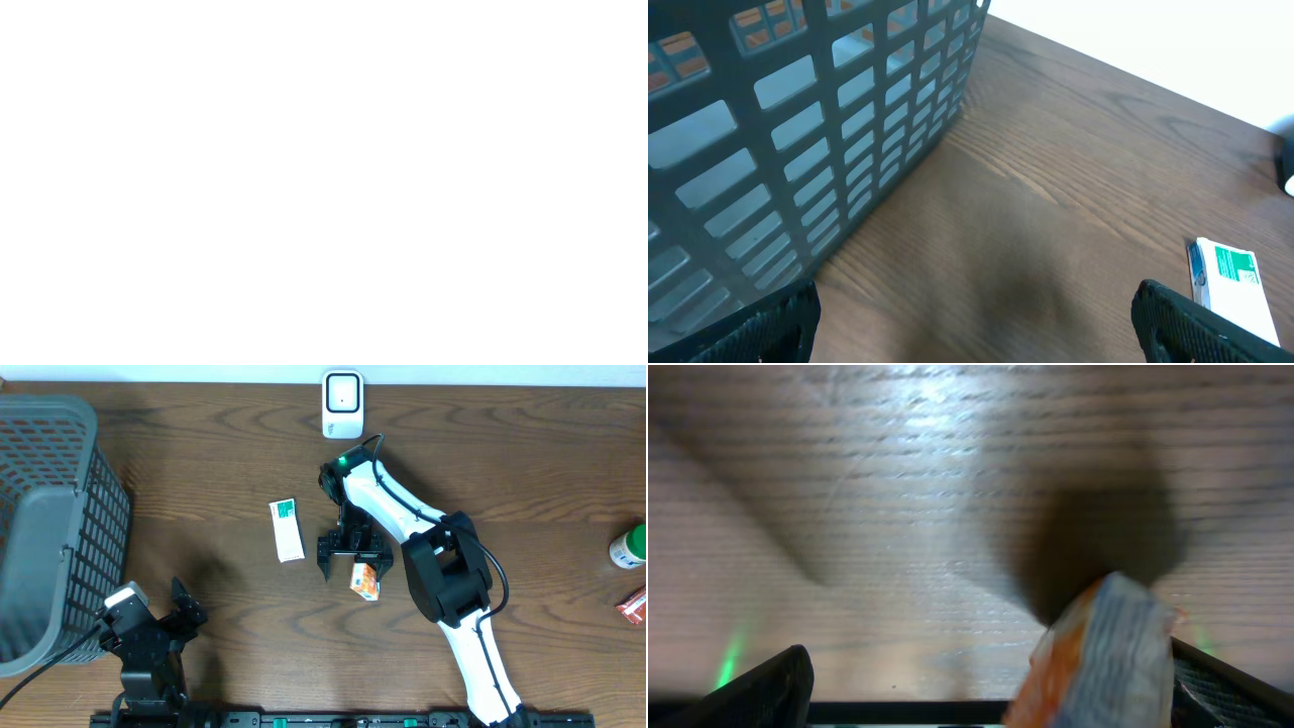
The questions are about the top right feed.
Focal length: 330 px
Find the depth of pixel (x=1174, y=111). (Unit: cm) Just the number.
49.8

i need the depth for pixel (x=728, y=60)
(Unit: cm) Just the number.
9.7

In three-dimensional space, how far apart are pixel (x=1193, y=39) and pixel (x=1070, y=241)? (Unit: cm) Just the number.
39.2

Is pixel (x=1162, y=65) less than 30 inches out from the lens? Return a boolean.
True

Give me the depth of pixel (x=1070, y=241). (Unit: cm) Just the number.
32.1

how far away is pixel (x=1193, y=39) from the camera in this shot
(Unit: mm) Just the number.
483

